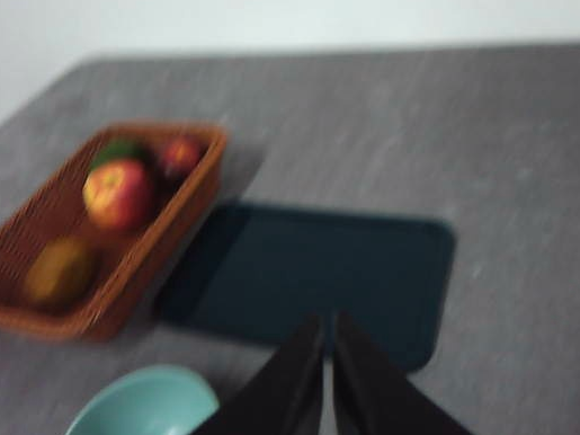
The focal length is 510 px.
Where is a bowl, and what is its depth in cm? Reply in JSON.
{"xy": [144, 413], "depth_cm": 38.7}
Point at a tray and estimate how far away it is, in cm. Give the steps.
Pixel: (132, 257)
Opposite edges: (11, 329), (204, 124)
Span in pixels = √((204 − 11)² + (329 − 124)²) = 282 px
Real span ≈ 28.1 cm
Depth = focal length × real span / span in pixels = 510 × 28.1 / 282 = 50.8 cm
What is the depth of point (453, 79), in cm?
66.7
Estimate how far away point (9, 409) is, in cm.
44.8
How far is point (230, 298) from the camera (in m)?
0.481
